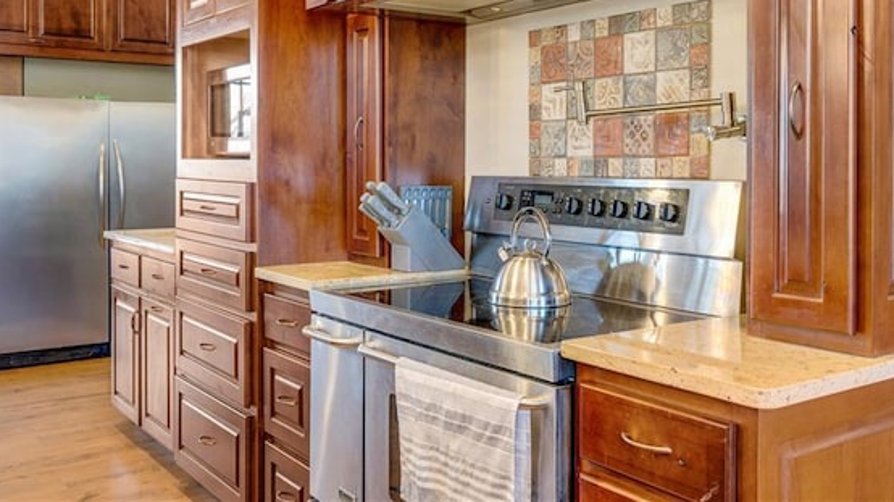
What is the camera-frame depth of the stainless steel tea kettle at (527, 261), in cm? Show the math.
Opposite edges: (530, 207), (530, 309)
Real size across the view ≈ 23.1 cm
Apparent size = 309 − 207 = 102 px
Focal length ≈ 870 px
Depth = focal length × real size / apparent size = 870 × 23.1 / 102 = 197.0 cm
